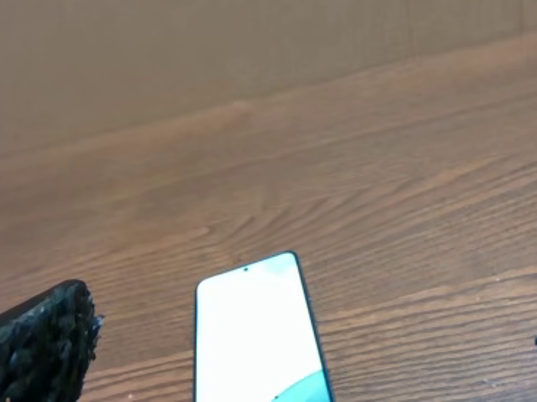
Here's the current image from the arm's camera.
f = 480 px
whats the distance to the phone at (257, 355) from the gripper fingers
I estimate 8.1 inches.

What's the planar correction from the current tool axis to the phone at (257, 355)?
You'd move 1.6 inches left and 6.4 inches down.

